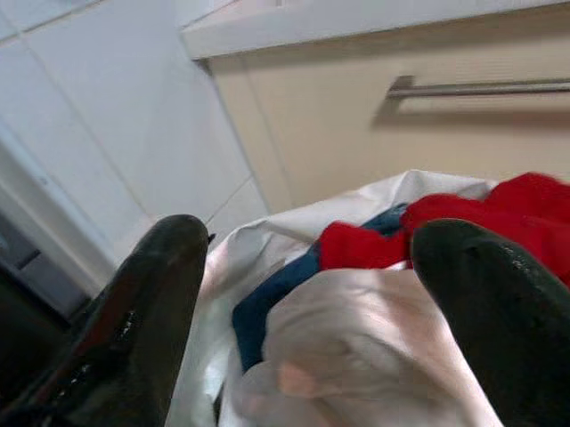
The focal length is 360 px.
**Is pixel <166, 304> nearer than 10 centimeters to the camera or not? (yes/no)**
Yes.

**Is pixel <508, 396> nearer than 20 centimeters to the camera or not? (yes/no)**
Yes.

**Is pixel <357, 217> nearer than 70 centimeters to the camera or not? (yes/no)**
Yes.

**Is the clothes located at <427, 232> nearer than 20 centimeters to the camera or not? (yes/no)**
Yes.

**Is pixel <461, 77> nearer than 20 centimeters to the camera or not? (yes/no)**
No.

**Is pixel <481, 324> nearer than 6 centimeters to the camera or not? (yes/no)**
No.

